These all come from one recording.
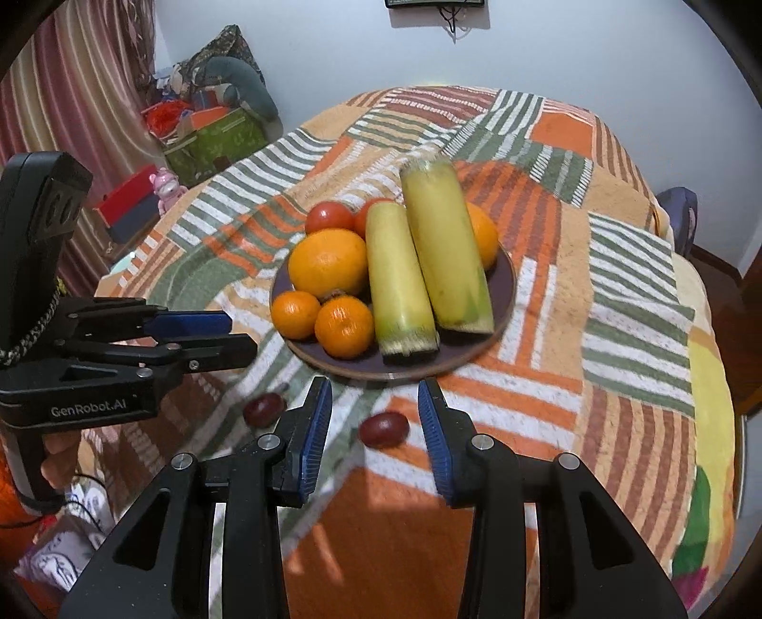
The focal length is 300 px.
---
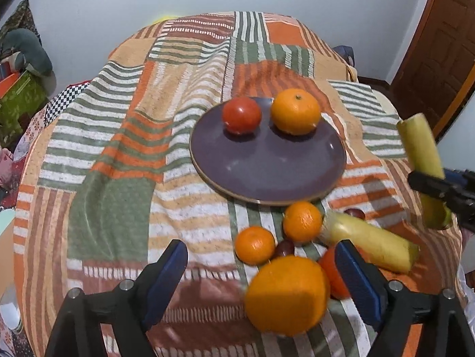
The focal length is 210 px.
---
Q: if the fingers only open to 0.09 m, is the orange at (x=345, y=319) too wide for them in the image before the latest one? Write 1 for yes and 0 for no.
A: 0
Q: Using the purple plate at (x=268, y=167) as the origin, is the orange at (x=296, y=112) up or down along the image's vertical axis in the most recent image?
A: up
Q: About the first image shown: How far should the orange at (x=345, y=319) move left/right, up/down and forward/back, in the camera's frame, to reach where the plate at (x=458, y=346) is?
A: right: 0.068 m, down: 0.017 m, forward: 0.002 m
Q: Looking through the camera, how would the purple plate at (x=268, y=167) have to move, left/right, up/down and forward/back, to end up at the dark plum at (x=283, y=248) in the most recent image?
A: right: 0.011 m, down: 0.074 m, back: 0.065 m
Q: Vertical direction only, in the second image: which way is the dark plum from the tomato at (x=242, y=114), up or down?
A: down
